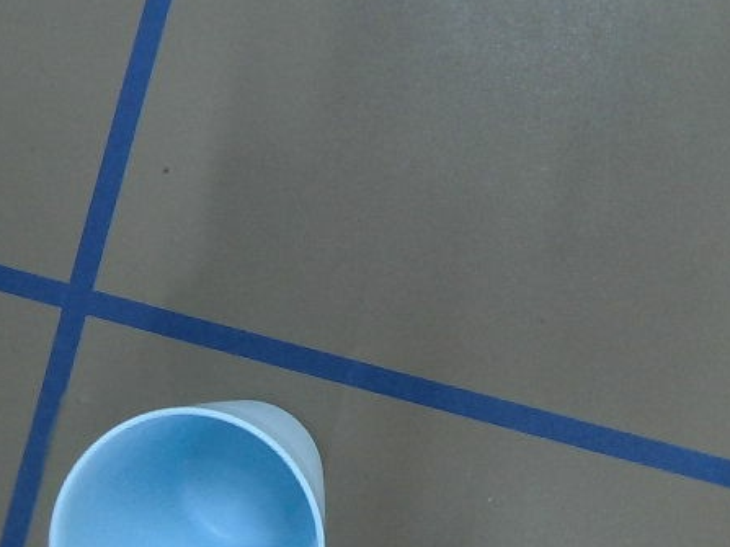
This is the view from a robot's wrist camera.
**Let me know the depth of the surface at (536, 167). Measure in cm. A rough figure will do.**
Roughly 28 centimetres.

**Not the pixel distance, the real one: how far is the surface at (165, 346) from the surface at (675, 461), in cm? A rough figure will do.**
Roughly 20 centimetres.

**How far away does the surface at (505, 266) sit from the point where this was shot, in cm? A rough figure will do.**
Roughly 28 centimetres.

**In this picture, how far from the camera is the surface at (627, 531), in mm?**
Roughly 279 millimetres.

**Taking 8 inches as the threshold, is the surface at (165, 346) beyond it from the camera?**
Yes.

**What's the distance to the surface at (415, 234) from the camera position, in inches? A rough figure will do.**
Roughly 11 inches.

